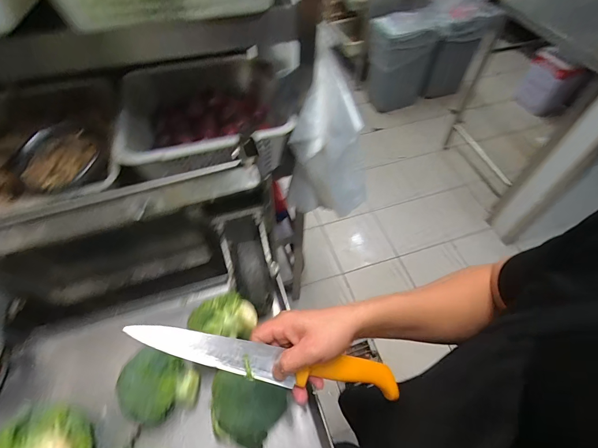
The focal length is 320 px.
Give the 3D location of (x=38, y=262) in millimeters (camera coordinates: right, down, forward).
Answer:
(-466, 70, 576)

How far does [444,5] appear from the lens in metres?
1.853

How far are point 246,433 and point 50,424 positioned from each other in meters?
0.268

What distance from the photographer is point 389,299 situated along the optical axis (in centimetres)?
40.8

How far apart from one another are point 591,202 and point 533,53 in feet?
3.033

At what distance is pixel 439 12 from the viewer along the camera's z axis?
1.846 metres

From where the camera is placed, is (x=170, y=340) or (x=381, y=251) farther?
(x=381, y=251)

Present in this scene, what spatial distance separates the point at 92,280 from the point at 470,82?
2.583 metres

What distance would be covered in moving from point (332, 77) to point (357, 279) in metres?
1.183

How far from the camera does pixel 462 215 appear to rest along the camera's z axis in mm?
1895

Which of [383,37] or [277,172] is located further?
[383,37]

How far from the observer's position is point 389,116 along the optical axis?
2.384 meters

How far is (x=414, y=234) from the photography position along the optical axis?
1.856 meters

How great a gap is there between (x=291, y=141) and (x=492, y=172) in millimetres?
1881

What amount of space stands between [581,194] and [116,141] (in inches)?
79.67

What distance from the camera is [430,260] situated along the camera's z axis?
5.532 ft

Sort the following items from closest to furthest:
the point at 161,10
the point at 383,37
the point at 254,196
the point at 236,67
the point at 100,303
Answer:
the point at 161,10
the point at 254,196
the point at 100,303
the point at 236,67
the point at 383,37

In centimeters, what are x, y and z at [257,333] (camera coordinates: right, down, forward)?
(-5.0, 13.1, 38.7)

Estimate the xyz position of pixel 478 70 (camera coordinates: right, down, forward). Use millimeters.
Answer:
(1244, -1068, 2234)

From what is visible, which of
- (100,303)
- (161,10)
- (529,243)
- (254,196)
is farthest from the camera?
(529,243)

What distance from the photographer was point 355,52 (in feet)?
7.418

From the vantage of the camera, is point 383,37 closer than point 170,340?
No

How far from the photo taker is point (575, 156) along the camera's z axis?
123.7 centimetres
